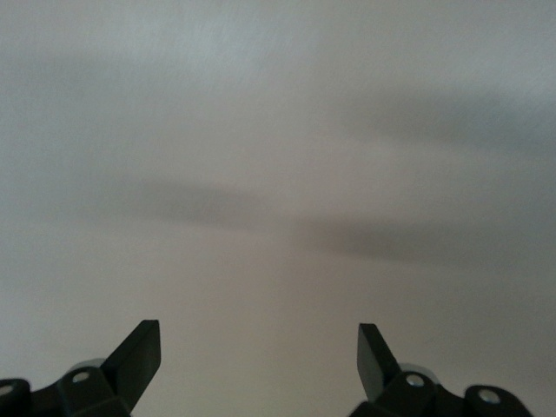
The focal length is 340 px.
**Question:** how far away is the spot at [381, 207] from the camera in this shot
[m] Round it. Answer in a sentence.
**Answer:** The distance from the camera to the spot at [381, 207] is 0.28 metres.

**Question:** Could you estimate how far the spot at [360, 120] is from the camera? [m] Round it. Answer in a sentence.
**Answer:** The spot at [360, 120] appears at a camera distance of 0.25 metres.

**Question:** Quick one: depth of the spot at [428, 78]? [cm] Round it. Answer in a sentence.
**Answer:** In camera coordinates, the spot at [428, 78] has a depth of 24 centimetres.

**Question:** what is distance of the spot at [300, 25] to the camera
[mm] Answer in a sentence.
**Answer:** The depth of the spot at [300, 25] is 236 millimetres.

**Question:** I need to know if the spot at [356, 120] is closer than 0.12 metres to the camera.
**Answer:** no

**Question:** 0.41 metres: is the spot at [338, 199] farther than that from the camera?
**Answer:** no

